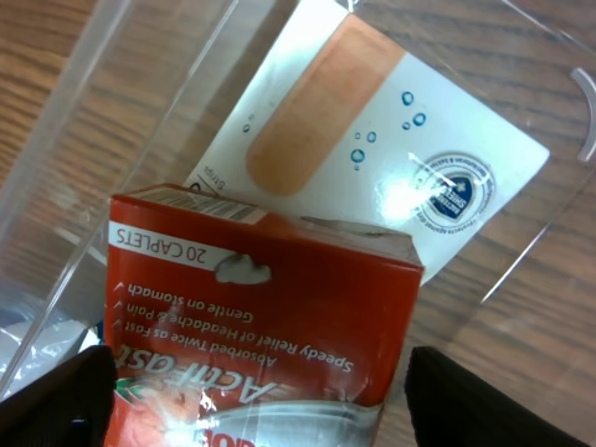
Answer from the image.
### Please report the left/right offset of the container at (535, 327) from the gripper.
Something like 4.3 inches to the right.

### How far does the TCP still need to travel forward to reach the level of the container at (535, 327)?
Looks like 2.1 inches.

